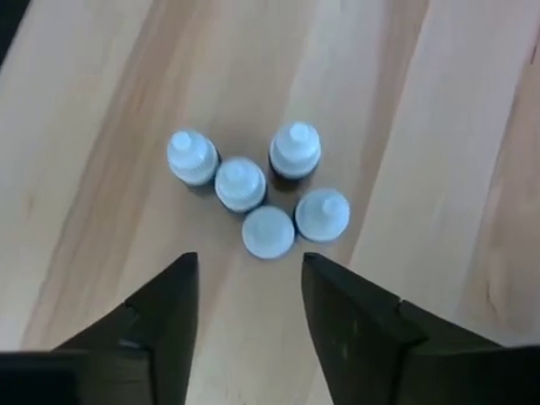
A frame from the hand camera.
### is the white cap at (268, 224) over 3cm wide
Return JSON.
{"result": false}

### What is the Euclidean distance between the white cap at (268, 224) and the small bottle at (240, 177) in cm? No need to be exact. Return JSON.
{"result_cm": 2}

